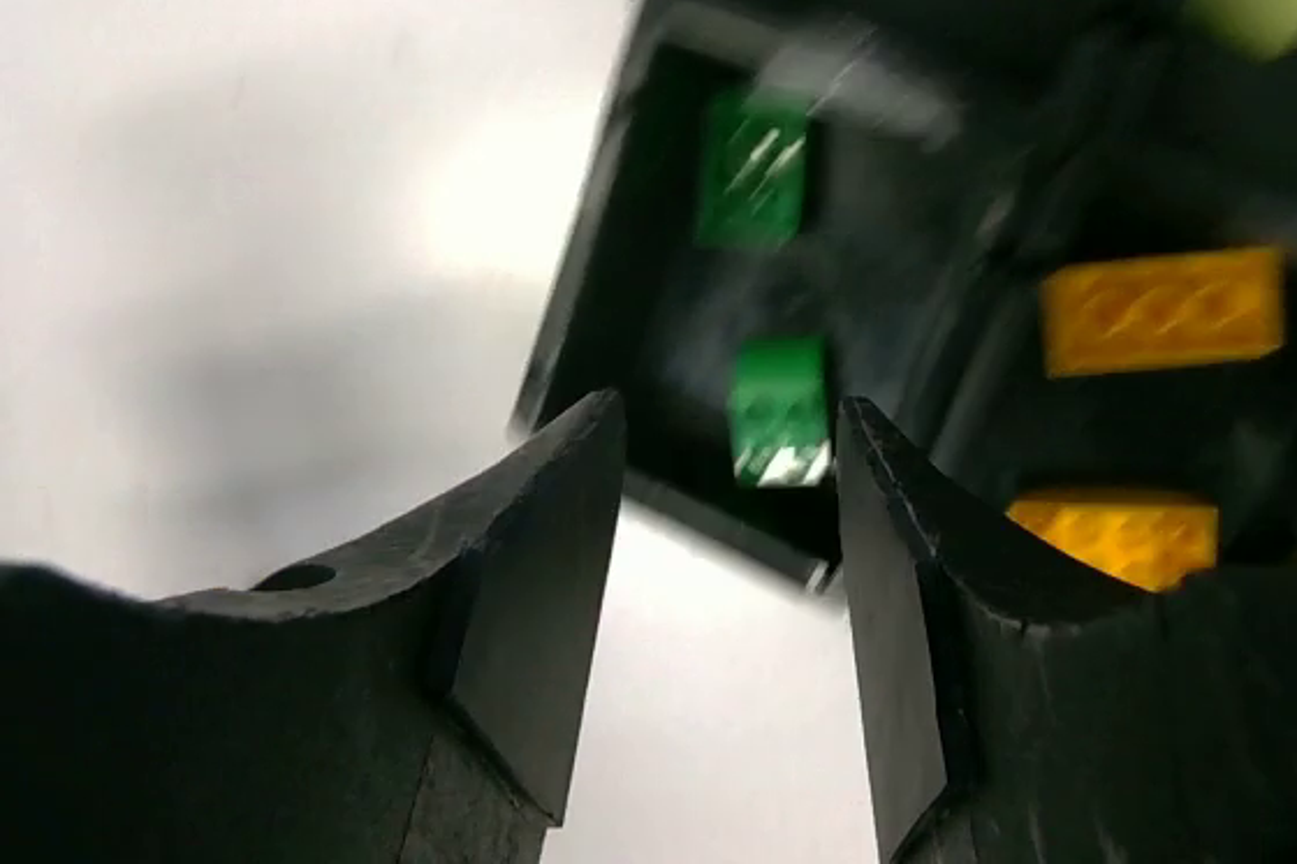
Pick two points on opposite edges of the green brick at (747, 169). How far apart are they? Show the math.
True size ≈ 3.4 cm
Endpoints: (702, 164), (804, 176)
Size in pixels = √((804 - 702)² + (176 - 164)²) = 103 px
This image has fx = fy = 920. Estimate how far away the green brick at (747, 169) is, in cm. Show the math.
Distance from the camera = focal length · true size / size in pixels = 920 · 3.4 / 103 = 30.4 cm
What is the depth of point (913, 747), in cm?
7.6
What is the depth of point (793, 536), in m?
0.309
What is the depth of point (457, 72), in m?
0.343
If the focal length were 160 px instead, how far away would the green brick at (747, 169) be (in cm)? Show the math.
Distance from the camera = focal length · true size / size in pixels = 160 · 3.4 / 103 = 5.3 cm
